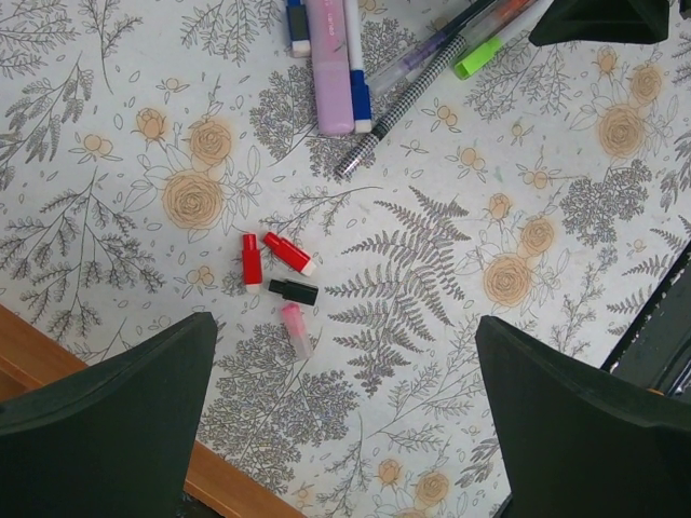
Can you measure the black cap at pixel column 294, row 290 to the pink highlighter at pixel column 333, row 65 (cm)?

15.2

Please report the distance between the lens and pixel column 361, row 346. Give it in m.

0.342

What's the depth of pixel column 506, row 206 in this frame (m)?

0.349

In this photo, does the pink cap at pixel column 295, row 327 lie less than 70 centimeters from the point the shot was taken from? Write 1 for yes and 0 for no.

1

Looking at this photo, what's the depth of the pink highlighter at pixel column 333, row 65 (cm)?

30.4

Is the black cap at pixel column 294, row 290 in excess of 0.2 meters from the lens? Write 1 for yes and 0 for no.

1

